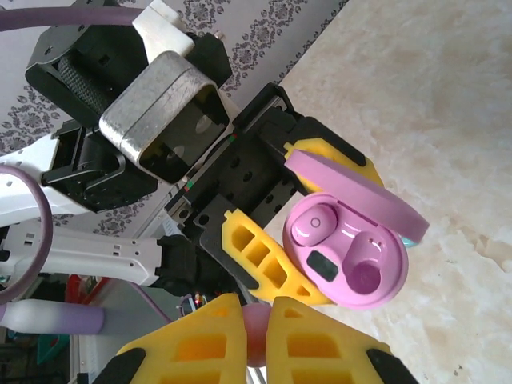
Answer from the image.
Where should a robot be, right or left of the lid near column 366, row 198, to push it away from the side edge of the picture it's nearest? right
Would placing the pink case near column 340, row 238 require less free space than placing the pink earbud near column 317, row 223? no
Measured horizontally, which side edge of the photo is a shorter distance from the lid: right or left? right
